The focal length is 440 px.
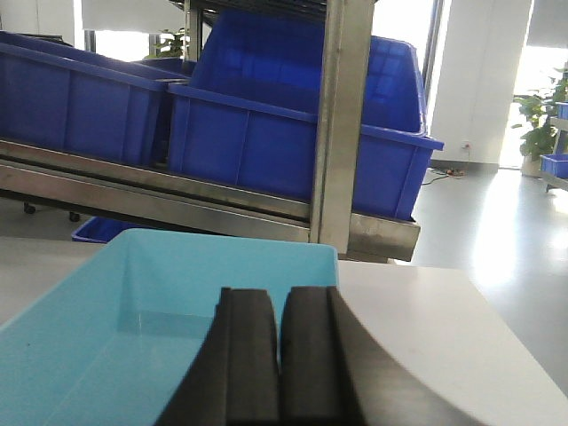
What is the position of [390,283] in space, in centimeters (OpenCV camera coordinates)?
(16.2, 13.0, 67.3)

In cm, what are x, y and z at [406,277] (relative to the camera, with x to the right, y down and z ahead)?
(19.5, 12.5, 69.9)

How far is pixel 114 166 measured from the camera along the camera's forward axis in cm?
75.5

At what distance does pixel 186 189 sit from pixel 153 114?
0.476 feet

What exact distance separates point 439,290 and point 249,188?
338mm

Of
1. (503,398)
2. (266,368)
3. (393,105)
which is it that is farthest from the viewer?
(393,105)

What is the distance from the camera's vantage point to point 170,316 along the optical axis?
516 mm

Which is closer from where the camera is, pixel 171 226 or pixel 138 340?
pixel 138 340

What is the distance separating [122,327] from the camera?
0.482 m

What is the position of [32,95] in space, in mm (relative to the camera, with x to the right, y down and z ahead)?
(-427, -176, 760)

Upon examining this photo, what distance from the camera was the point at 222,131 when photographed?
29.68 inches

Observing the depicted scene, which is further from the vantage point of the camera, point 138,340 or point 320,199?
point 320,199

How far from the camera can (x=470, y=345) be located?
1.676ft

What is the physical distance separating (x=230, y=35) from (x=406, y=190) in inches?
22.12

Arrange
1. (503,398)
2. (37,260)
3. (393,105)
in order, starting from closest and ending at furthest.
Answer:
1. (503,398)
2. (37,260)
3. (393,105)

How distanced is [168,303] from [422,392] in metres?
0.480

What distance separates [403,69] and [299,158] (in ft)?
1.320

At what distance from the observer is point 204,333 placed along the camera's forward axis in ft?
1.622

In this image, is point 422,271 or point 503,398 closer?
point 503,398

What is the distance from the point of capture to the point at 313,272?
0.503 m

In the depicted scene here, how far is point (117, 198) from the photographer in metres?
0.750

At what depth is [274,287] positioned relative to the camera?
1.660ft

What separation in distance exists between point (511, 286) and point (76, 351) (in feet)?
8.919
